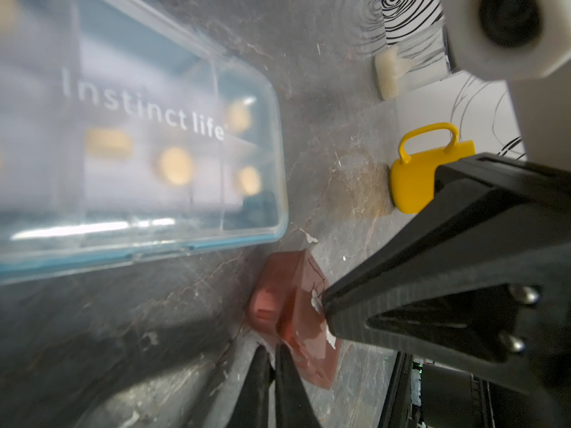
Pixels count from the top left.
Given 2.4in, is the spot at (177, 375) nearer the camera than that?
no

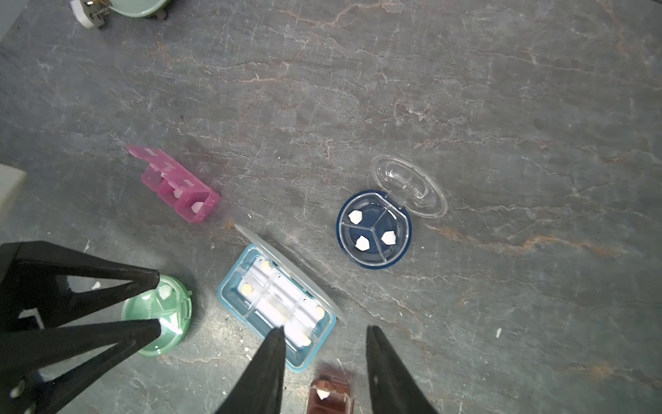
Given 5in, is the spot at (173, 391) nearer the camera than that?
no

